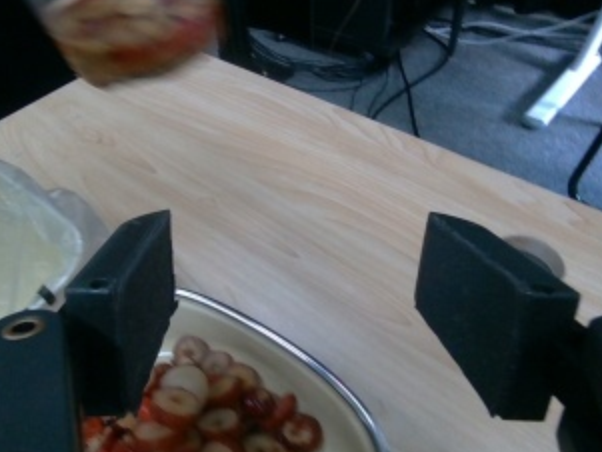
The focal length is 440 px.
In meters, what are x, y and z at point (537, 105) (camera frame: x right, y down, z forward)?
(0.744, -0.385, 1.462)

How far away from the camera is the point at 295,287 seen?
0.333 m

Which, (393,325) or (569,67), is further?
(569,67)

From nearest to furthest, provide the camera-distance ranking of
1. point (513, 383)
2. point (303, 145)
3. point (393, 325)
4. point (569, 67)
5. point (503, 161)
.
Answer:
point (513, 383)
point (393, 325)
point (303, 145)
point (503, 161)
point (569, 67)

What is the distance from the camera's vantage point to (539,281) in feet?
0.243

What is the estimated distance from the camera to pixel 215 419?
15.1 cm

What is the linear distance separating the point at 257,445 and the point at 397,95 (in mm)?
1570

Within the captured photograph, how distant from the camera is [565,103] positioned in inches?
59.34

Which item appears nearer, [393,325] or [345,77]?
[393,325]

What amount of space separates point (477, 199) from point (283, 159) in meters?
0.178

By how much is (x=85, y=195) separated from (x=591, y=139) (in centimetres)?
148.5

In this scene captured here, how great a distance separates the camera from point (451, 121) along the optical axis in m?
1.477

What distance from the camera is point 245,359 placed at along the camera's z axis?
182 mm

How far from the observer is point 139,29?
0.113 meters

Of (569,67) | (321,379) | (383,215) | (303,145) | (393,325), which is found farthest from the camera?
(569,67)

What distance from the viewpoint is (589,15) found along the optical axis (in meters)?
1.816

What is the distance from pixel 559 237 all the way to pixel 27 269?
372mm

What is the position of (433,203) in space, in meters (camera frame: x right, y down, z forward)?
(0.112, -0.020, 0.389)

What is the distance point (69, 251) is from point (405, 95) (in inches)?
61.23

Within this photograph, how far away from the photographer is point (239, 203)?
0.392 metres

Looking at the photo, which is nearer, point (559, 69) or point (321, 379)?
point (321, 379)

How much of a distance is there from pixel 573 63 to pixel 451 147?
0.612 metres

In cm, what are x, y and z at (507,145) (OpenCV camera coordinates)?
(62.0, -24.6, 139.0)
